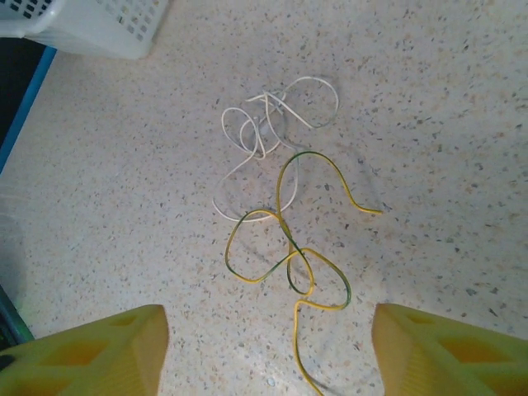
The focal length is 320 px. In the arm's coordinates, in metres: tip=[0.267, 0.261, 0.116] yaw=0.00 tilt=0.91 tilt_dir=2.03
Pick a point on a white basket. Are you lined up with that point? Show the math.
White basket: pixel (107, 28)
Spot straight below the gripper: (364, 315)
Error right in the picture ≈ -0.200 m
Error up in the picture ≈ 0.260 m
Picture right, in the arm's axes = (cos(yaw), sin(yaw)) = (cos(0.00), sin(0.00)) = (1.000, 0.000)
Picture up, in the arm's axes = (-sin(yaw), cos(yaw)) = (0.000, 1.000)
Move = error right × picture right + error up × picture up = -0.200 × (1.000, 0.000) + 0.260 × (0.000, 1.000) = (-0.200, 0.260) m
New position = tip + move = (0.267, 0.261) + (-0.200, 0.260) = (0.067, 0.521) m
Distance to move = √((-0.200)² + 0.260²) = 0.328 m
Lined up (within 0.02 m)? 0.328 ≥ 0.02, so no
